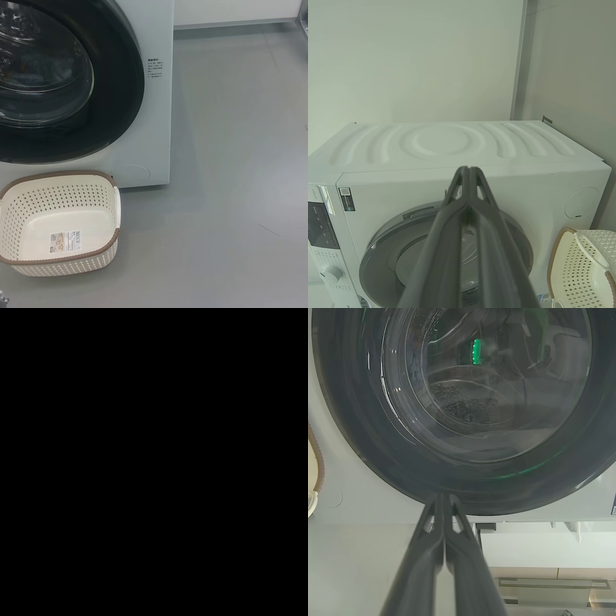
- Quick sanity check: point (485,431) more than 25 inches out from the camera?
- No.
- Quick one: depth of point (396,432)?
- About 16.5 inches.
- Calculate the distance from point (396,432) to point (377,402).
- About 2.2 inches.
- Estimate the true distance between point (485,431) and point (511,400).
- About 2.6 inches.
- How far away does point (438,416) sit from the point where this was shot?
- About 17.2 inches.
